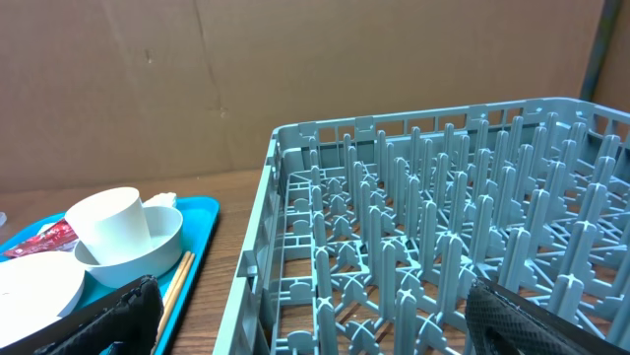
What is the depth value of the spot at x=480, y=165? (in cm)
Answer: about 35.9 cm
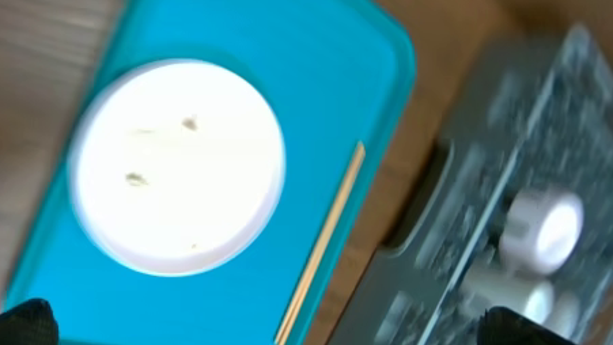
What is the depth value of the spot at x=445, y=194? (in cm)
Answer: about 54.0 cm
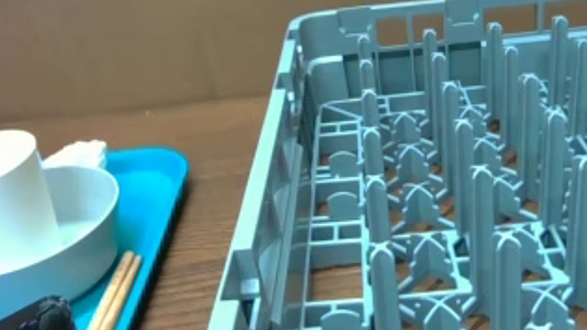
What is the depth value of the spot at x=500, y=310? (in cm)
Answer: about 26.8 cm
